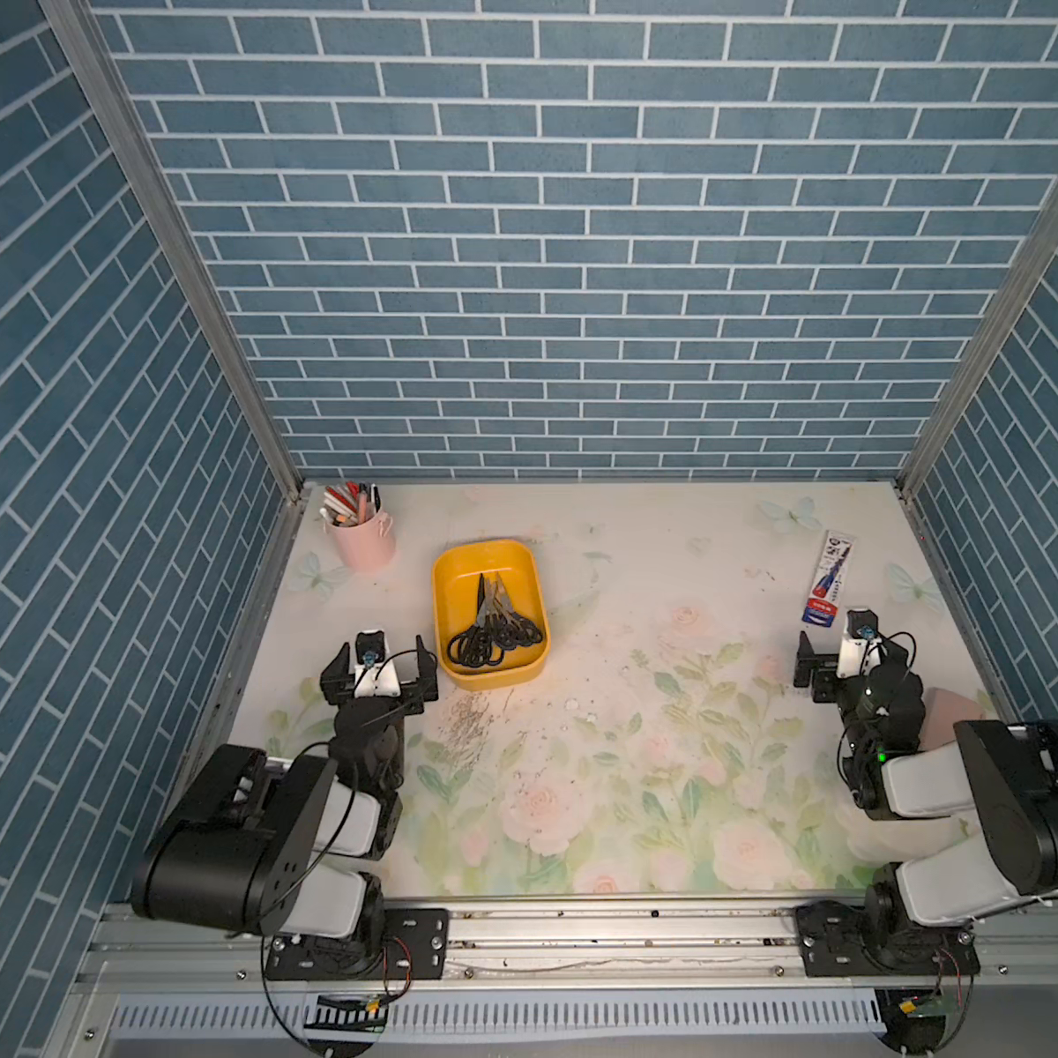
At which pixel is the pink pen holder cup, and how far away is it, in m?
(365, 545), 1.063 m
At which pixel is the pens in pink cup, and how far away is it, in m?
(351, 503), 1.063 m
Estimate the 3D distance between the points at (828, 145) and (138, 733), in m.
1.154
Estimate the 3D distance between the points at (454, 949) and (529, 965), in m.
0.091
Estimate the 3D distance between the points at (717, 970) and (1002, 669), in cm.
64.7
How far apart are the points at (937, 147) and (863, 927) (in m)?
0.954
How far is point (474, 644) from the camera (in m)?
0.984
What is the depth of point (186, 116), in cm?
79.6
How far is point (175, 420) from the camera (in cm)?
91.3
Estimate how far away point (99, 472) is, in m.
0.765
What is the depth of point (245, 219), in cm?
89.1
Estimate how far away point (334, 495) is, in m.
1.057
